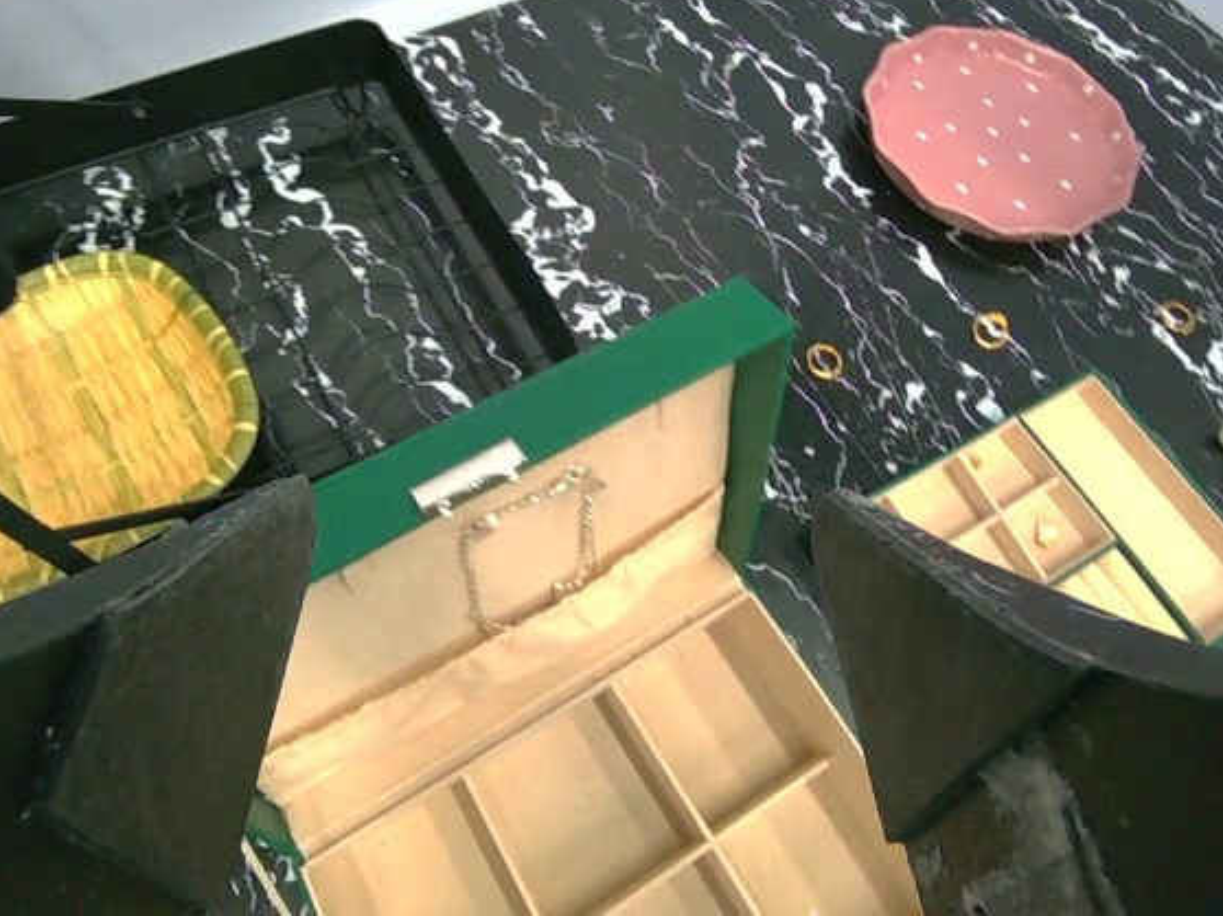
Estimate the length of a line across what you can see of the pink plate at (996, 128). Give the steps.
Physical size ≈ 19.5 cm
Edge pixels: (869, 80), (1131, 192)
Apparent size = √((1131 − 869)² + (192 − 80)²) = 285 px
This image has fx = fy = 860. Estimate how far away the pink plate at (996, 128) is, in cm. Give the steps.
Distance from the camera = focal length × physical size / apparent size = 860 × 19.5 / 285 = 58.8 cm
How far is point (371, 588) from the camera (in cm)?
27.4
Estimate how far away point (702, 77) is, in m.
0.632
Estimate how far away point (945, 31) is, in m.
0.643
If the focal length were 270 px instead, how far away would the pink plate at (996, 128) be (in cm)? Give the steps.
Distance from the camera = focal length × physical size / apparent size = 270 × 19.5 / 285 = 18.5 cm
